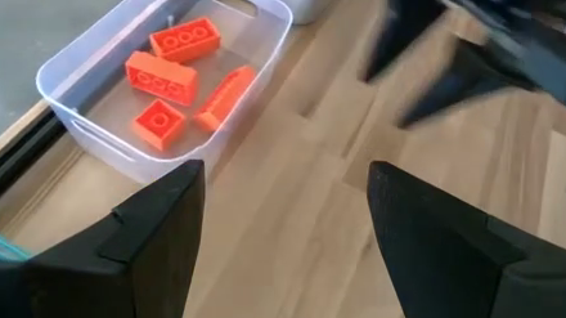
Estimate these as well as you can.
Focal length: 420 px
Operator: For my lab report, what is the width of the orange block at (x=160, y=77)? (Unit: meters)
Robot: 0.033m
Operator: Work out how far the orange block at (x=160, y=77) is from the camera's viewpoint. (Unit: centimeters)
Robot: 38.9cm
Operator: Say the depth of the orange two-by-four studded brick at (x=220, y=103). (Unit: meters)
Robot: 0.381m
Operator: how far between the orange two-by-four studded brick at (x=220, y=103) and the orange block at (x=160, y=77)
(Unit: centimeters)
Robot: 6.2cm
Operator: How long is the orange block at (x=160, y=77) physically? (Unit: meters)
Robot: 0.070m
